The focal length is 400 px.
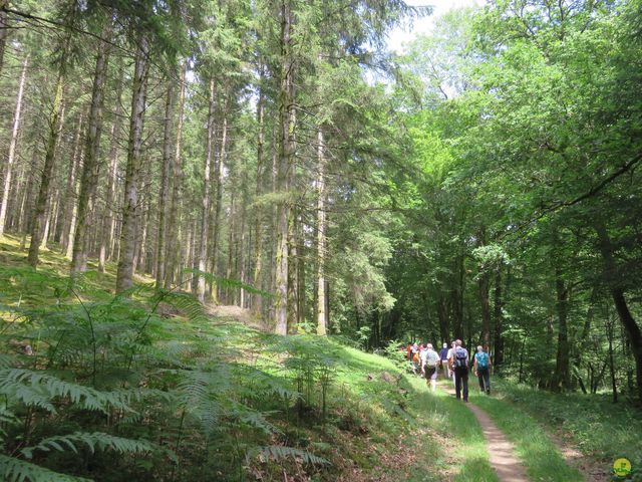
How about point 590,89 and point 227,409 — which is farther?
point 590,89

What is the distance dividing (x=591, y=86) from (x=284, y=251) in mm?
9954

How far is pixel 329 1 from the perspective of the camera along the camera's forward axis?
11.9 metres

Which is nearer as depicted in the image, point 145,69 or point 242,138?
point 145,69

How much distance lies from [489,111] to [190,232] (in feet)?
101

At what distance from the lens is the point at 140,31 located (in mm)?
5703

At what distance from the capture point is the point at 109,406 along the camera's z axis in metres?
3.28

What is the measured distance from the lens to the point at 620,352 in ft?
59.7

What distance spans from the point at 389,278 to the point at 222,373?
1154 inches

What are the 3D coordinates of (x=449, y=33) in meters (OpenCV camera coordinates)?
(8.41, -13.51, 25.86)

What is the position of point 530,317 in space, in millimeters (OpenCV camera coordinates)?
(10286, 3774, 19500)

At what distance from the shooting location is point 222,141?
20.2 metres

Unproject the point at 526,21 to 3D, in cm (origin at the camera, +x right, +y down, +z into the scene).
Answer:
(875, -935, 1691)

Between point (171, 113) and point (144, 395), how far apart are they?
55.7 ft

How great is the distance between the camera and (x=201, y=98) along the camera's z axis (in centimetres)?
1981

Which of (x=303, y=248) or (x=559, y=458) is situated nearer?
(x=559, y=458)

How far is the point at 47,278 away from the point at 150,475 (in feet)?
6.53

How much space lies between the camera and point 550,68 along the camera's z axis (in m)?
13.5

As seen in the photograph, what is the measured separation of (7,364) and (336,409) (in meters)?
5.01

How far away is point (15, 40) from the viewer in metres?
20.5

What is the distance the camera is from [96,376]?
10.7ft

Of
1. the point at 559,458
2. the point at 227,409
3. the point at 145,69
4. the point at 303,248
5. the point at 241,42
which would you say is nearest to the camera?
the point at 227,409

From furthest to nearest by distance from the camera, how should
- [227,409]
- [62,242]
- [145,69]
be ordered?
[62,242], [145,69], [227,409]
